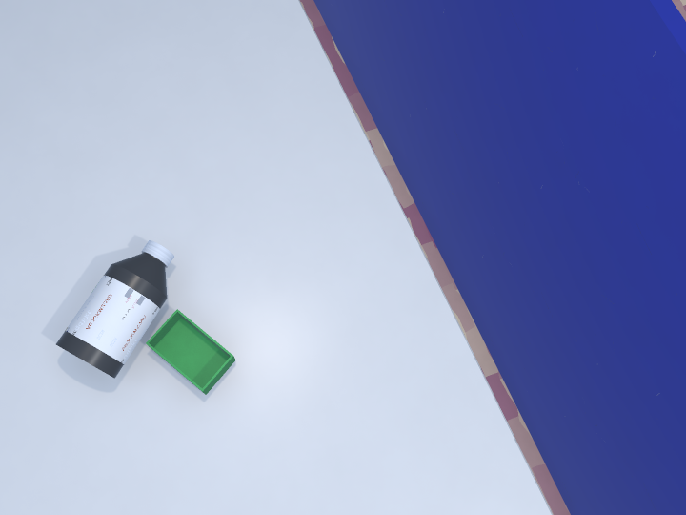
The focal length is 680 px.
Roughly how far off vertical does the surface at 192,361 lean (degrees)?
roughly 90 deg
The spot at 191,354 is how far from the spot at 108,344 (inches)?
roughly 3.5 in
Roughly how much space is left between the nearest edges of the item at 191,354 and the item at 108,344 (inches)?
roughly 0.3 in
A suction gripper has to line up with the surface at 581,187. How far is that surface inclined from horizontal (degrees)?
roughly 90 deg
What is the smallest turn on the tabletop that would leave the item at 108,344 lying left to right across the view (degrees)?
roughly 62 deg
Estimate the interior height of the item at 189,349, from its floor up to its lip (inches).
roughly 1.0 in
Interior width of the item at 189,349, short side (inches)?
roughly 1.6 in
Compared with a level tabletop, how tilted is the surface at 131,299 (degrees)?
roughly 24 deg
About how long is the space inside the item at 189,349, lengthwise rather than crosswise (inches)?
roughly 2.7 in
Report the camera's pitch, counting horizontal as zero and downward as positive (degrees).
roughly 71 deg
